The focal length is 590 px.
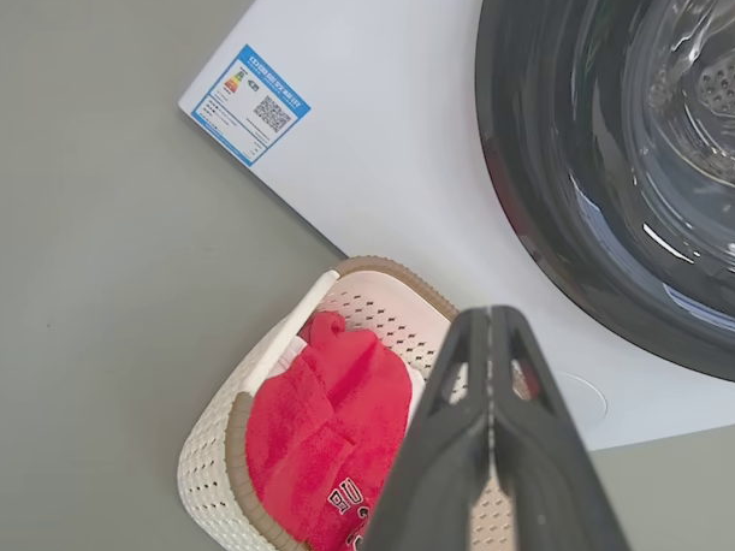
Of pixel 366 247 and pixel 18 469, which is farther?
pixel 366 247

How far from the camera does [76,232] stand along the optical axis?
19.33 inches

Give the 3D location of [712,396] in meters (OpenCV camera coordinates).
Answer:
(0.340, 0.123, 0.533)

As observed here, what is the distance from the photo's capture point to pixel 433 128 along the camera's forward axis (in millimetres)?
445

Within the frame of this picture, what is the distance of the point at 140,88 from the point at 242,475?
14.54 inches

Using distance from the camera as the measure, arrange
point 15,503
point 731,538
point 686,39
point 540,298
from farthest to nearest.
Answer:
point 731,538 → point 540,298 → point 15,503 → point 686,39

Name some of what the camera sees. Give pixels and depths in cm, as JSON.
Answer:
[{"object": "basket", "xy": [212, 473], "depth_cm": 39.2}]

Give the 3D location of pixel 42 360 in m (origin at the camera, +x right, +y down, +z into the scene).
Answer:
(-0.217, 0.056, 0.453)

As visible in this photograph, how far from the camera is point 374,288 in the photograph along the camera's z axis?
47.4 cm

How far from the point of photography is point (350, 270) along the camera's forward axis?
0.449 m

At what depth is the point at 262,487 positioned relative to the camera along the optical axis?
0.395 metres

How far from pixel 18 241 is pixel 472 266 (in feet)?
1.138

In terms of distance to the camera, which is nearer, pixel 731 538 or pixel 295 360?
pixel 295 360

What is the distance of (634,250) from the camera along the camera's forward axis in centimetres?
42.0

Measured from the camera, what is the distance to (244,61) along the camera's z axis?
0.480 metres

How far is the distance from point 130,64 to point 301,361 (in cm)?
32.4

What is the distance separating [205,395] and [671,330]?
1.248 ft

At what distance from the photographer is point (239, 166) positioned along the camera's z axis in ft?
1.930
